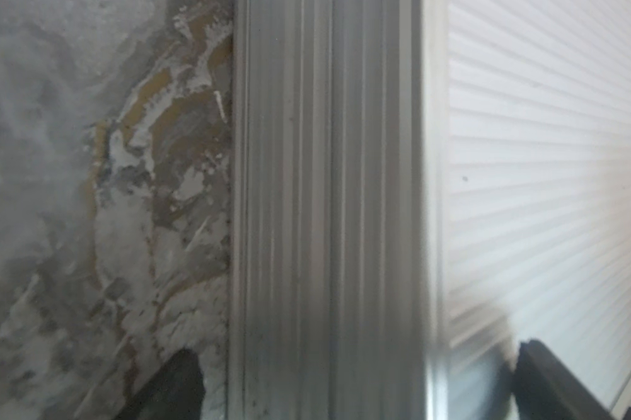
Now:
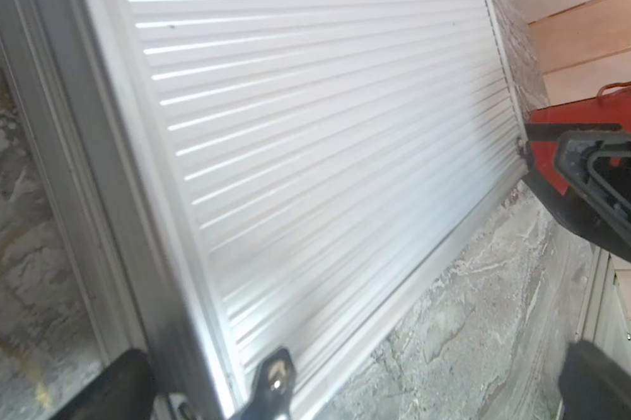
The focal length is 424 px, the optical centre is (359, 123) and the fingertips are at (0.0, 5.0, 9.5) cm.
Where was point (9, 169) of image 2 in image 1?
[195, 215]
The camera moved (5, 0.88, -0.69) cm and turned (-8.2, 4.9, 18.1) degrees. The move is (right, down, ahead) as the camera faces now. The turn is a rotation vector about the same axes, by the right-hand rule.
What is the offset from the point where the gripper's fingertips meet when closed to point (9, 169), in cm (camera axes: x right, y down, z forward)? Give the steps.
Same point in image 1: (195, 215)
Lens distortion: small
With the camera's turn undone = (195, 215) rotated by (8.2, -4.9, -18.1) degrees = (186, 208)
Shift in x = 186 - 9 = 177 px
Pixels from centre = 186 - 359 = -173 px
Depth = (focal length * move right - pixels from centre * move ahead) / shift = (424 * 5 - (-173) * (-0.69)) / 177 = (2120 - 119.37) / 177 = 2000.63 / 177 = 11.3 cm
Right of the camera = (x - centre x) * depth / focal length = (9 - 359) * 11.3 / 424 = -9.3 cm
Down from the camera = (y - centre y) * depth / focal length = (169 - 123) * 11.3 / 424 = 1.2 cm
From the fingertips = (right, down, depth) - fingertips = (-9.3, 1.2, 11.3) - (0.0, 5.0, 9.5) = (-9.3, -3.8, 1.8) cm
Between the fingers? no
